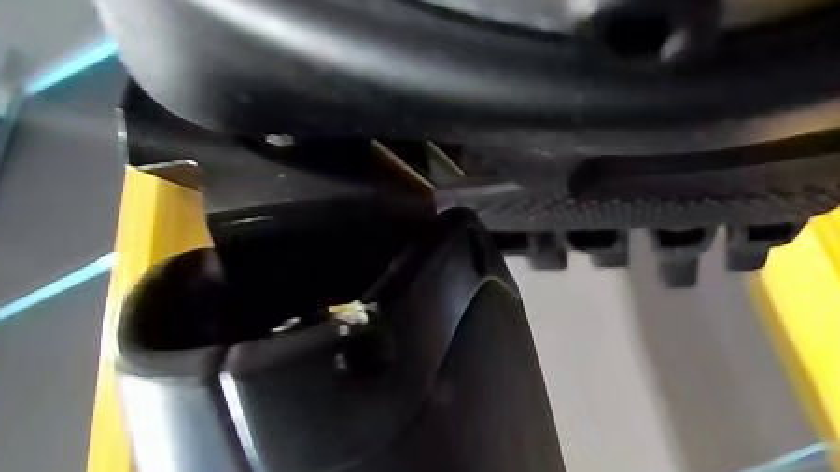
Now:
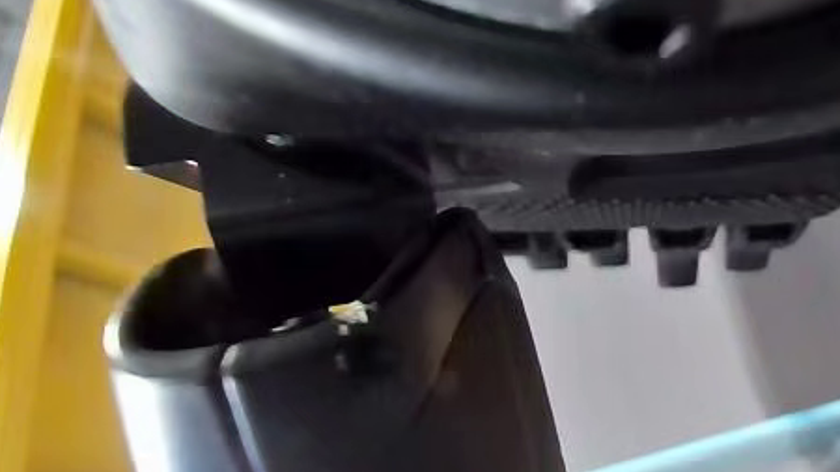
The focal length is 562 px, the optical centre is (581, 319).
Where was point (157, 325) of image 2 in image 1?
on the gripper
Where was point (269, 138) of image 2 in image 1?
on the gripper
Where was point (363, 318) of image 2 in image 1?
on the gripper
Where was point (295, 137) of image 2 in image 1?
on the gripper
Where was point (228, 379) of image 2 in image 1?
on the gripper
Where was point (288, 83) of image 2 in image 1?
on the gripper
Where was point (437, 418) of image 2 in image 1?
on the gripper
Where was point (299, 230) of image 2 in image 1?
on the gripper
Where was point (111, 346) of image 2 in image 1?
on the gripper
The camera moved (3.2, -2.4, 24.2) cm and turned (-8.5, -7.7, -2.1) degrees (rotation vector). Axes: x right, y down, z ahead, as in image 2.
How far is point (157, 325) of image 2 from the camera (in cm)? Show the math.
Match in image 1: it moves with the camera, so can't triangulate
Estimated depth ≈ 6.1 cm
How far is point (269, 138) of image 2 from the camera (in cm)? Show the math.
Match in image 1: it moves with the camera, so can't triangulate
Estimated depth ≈ 6.6 cm
